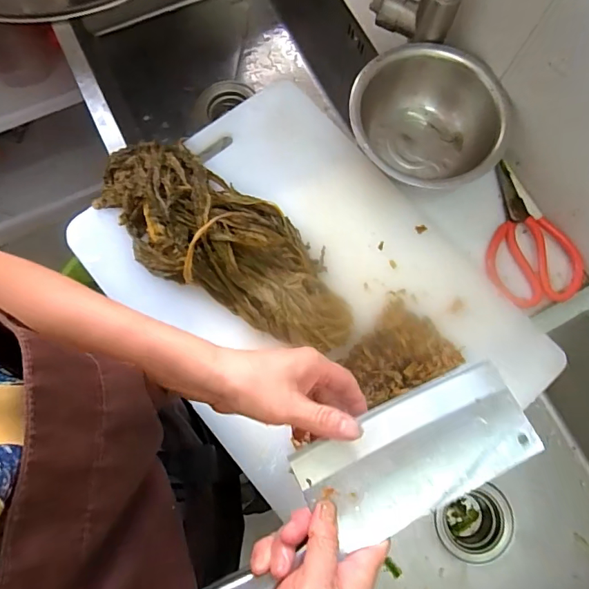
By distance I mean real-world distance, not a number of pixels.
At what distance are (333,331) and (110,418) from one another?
0.801 ft

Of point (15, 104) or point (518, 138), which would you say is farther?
point (15, 104)

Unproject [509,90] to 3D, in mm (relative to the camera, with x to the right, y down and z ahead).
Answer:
(237, -225, 491)

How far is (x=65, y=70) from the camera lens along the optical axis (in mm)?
988

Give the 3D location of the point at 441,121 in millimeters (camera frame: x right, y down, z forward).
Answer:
(182, -213, 550)

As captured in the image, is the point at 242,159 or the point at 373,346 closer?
the point at 373,346

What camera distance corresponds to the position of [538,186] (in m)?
0.54

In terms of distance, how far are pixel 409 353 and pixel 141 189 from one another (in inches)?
12.99

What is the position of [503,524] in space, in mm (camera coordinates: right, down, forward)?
(282, 311, 599)

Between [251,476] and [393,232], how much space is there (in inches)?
12.03

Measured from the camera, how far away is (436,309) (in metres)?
0.48

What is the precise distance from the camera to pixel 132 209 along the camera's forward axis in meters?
0.50

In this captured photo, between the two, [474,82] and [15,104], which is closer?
[474,82]

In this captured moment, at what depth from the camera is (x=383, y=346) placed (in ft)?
1.50

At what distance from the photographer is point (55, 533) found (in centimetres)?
18.5

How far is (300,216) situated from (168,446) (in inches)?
11.32

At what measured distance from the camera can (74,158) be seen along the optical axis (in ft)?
4.13

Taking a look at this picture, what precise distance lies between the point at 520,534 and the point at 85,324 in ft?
2.02

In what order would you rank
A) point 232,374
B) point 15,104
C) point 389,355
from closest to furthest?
point 232,374, point 389,355, point 15,104

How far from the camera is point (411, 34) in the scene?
52.5cm

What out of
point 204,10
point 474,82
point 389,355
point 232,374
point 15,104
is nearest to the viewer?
point 232,374

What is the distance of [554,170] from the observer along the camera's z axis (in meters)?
0.53

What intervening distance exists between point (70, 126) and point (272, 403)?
1224 millimetres
